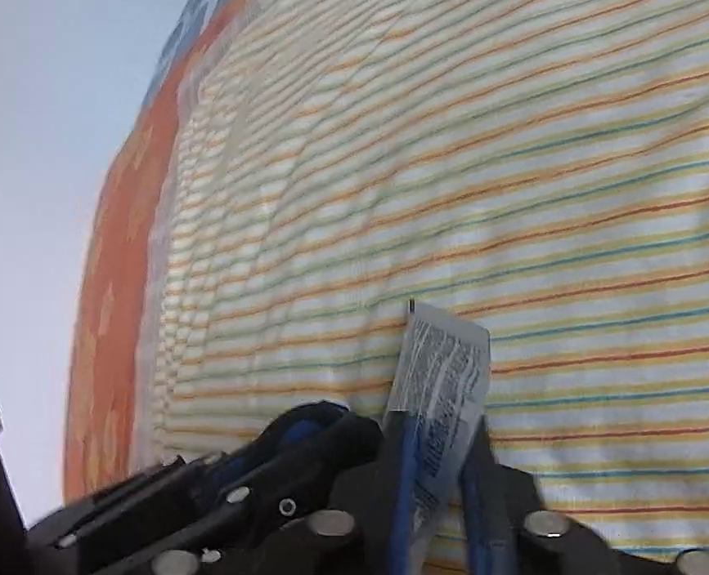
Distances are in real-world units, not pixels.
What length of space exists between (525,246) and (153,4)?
47.63 inches

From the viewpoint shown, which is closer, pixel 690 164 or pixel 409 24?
pixel 690 164

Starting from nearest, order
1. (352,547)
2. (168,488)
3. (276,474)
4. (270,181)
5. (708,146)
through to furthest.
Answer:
(352,547) → (708,146) → (276,474) → (168,488) → (270,181)

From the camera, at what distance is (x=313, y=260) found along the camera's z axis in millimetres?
198

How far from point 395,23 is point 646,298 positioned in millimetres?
164

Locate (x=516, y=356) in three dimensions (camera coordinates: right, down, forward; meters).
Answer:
(0.041, 0.018, 0.123)

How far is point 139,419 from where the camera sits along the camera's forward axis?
1.109ft

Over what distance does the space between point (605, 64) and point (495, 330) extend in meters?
0.083

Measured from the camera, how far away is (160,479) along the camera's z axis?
0.165 metres

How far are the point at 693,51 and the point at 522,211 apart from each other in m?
0.068

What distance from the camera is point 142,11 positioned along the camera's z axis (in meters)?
0.971

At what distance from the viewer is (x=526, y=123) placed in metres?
0.137

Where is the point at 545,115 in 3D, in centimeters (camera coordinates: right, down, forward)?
(5.4, -5.1, 13.3)

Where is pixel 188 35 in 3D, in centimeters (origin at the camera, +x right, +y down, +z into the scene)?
(-30.6, -44.0, 77.7)

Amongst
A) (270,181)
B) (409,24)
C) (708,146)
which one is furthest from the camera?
(270,181)

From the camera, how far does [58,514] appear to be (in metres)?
0.156

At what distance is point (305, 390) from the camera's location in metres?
0.184

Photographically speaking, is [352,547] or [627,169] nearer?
[352,547]

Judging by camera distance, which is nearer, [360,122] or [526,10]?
[526,10]

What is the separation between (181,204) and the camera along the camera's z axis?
33.8 cm

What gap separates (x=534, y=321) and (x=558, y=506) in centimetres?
4.7

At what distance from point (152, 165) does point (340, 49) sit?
1.246 feet

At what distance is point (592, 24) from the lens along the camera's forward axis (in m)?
0.126
